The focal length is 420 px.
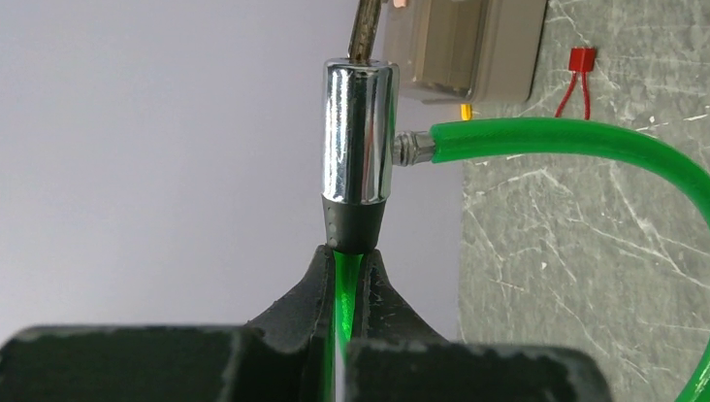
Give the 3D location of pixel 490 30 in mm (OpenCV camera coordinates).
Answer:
(208, -261, 636)

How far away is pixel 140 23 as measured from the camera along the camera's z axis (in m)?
0.758

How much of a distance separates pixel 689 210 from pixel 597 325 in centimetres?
18.8

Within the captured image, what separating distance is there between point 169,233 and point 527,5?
2.358ft

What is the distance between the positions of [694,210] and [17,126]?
0.971m

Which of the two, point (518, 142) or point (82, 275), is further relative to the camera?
point (82, 275)

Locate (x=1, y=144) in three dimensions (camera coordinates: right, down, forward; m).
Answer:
(-0.585, -0.094, 0.714)

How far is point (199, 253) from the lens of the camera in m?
0.784

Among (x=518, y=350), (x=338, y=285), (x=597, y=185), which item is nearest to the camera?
(x=518, y=350)

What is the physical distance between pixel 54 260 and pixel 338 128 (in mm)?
813

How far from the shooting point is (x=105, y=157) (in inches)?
29.49

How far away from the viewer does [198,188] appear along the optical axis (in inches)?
30.86

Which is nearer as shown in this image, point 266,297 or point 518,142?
point 518,142

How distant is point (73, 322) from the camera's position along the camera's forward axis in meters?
0.742

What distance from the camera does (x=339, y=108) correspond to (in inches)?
4.53

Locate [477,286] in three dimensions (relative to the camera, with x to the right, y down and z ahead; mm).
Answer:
(244, 170, 817)

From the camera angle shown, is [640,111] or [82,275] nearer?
[640,111]

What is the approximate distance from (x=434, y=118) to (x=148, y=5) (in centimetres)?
58.0

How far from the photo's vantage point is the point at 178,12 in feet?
2.537

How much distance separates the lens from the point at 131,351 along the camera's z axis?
0.034 meters

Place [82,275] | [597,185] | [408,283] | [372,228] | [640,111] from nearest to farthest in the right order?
[372,228]
[640,111]
[597,185]
[82,275]
[408,283]

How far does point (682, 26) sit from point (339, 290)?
53.5 cm

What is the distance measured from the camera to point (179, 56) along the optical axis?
30.48 inches
